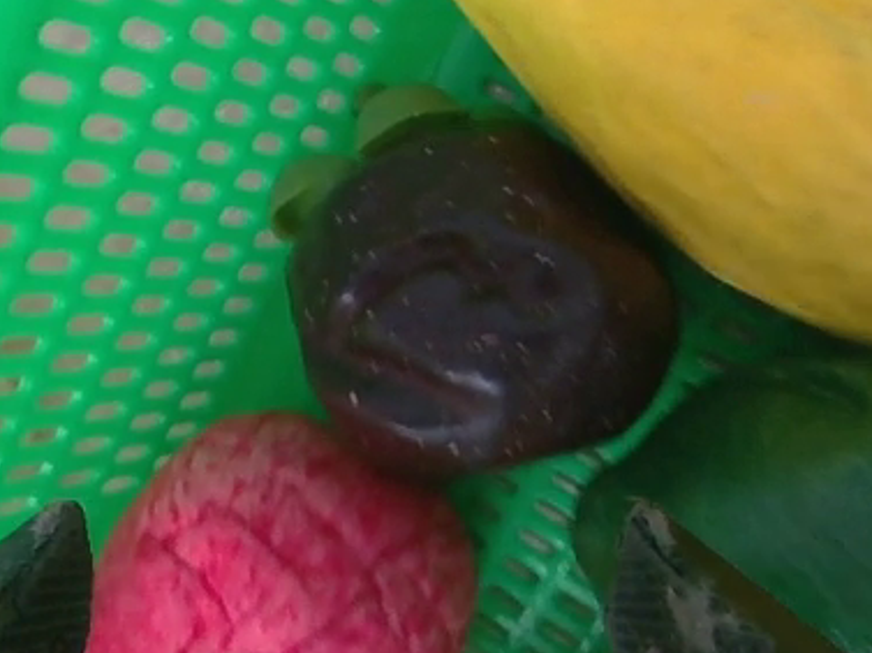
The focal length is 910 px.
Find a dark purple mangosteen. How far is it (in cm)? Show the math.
Pixel: (470, 288)
Edges: (294, 320), (640, 227)
Apparent size = sqrt((640 - 294)**2 + (320 - 227)**2) = 358 px
Real size ~ 5.3 cm
Depth = focal length * real size / apparent size = 910 * 5.3 / 358 = 13.5 cm
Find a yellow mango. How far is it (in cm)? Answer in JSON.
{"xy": [725, 1], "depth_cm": 10.9}
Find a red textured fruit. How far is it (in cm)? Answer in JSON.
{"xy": [287, 626], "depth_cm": 13.1}
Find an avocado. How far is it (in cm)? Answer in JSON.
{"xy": [863, 556], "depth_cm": 10.4}
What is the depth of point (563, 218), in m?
0.123
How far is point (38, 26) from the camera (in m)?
0.115
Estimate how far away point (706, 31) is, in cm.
11.1
